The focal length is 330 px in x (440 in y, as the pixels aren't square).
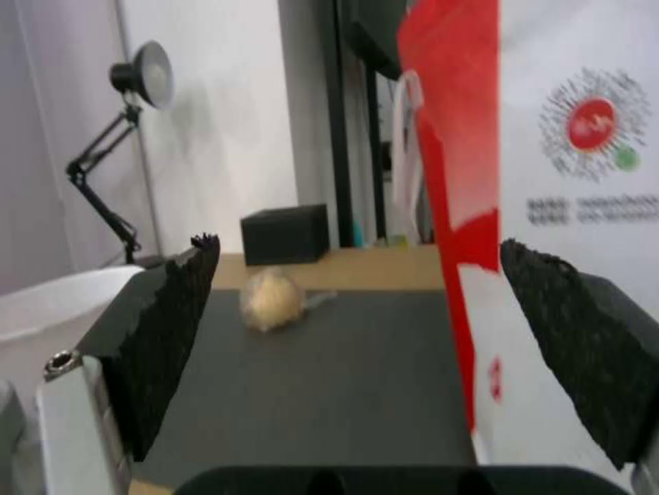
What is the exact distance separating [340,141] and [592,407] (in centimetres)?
91.6

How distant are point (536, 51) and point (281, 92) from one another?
2.529ft

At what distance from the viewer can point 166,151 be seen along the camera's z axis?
106.1 cm

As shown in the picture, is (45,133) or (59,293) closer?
(59,293)

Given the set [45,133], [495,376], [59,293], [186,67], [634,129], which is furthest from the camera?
[45,133]

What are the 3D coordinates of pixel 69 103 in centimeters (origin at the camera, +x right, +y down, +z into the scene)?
(-85.8, -36.1, 110.9)

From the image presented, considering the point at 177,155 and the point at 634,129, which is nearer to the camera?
the point at 634,129

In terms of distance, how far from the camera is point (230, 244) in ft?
3.392

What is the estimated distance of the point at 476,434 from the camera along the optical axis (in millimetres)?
243

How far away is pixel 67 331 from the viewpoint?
0.376 meters

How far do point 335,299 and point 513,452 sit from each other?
41.6 cm

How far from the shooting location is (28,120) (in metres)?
1.121

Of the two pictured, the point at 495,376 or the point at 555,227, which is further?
the point at 495,376

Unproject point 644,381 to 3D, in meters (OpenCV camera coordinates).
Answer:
(0.067, 0.021, 0.071)

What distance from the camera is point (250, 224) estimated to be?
84.4 centimetres

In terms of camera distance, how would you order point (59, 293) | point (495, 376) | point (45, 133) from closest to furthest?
point (495, 376)
point (59, 293)
point (45, 133)

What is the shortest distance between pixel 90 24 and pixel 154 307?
127.8 centimetres

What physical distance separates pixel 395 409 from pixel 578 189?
0.762 feet

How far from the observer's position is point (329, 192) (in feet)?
3.573

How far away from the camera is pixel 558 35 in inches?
6.96

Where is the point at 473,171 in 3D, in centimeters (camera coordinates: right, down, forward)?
(9.3, -3.7, 21.4)

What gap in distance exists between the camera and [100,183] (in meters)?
1.119

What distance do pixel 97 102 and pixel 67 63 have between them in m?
0.141
